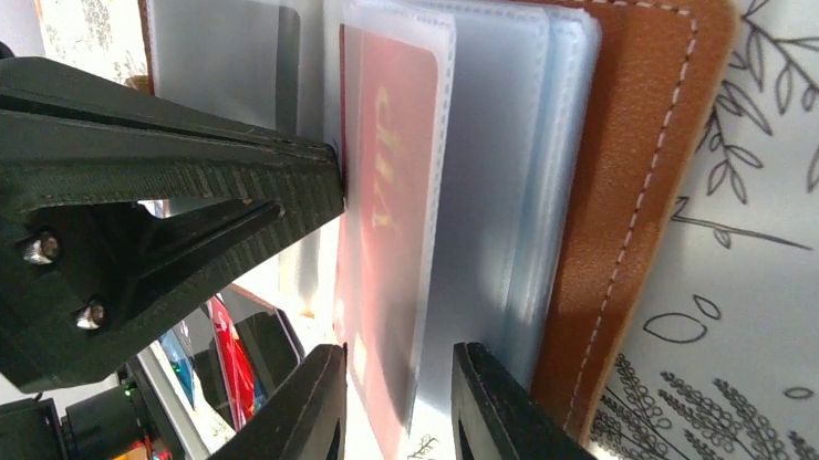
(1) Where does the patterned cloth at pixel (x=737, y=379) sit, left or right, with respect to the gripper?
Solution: right
